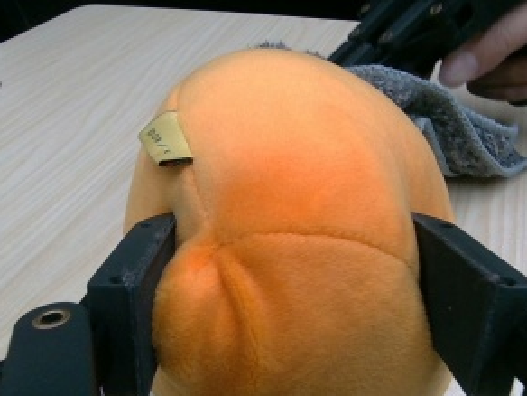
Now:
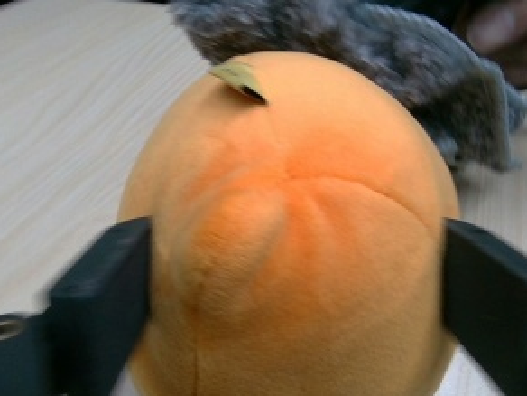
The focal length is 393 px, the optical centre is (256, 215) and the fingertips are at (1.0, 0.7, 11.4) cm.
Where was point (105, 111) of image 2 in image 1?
[146, 111]
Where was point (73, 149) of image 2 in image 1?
[119, 147]
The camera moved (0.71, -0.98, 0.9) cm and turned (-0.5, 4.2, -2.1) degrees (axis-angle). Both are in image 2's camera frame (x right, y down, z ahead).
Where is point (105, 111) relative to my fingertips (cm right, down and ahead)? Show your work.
Match in image 1: (146, 111)
Lens distortion: small
Corrected for the turn = (146, 111) rotated by (0.5, -4.2, 2.1) degrees = (118, 100)
Disparity in x = 118 - 105 = 13 px
Pixels from centre = 118 - 256 = -138 px
Depth = (focal length * move right - pixels from centre * move ahead) / disparity = (393 * 0.71 - (-138) * 0.9) / 13 = (279.03 - (-124.2)) / 13 = 403.23 / 13 = 31.0 cm
Right of the camera = (x - centre x) * depth / focal length = (105 - 256) * 31.0 / 393 = -11.9 cm
Down from the camera = (y - centre y) * depth / focal length = (111 - 215) * 31.0 / 393 = -8.2 cm
Offset = (right, down, depth) - fingertips = (-11.9, -8.2, 31.0) - (1.0, 0.7, 11.4) = (-12.9, -8.9, 19.6) cm
Between the fingers? no
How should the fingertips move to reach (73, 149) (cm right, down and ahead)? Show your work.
Match in image 1: (119, 147)
Lens distortion: small, but the parallax is too slight for a reliable depth
Depth ~ 27.1 cm
Right of the camera = (x - centre x) * depth / focal length = (73 - 256) * 27.1 / 393 = -12.6 cm
Down from the camera = (y - centre y) * depth / focal length = (149 - 215) * 27.1 / 393 = -4.6 cm
Offset = (right, down, depth) - fingertips = (-12.6, -4.6, 27.1) - (1.0, 0.7, 11.4) = (-13.6, -5.3, 15.7) cm
Between the fingers? no
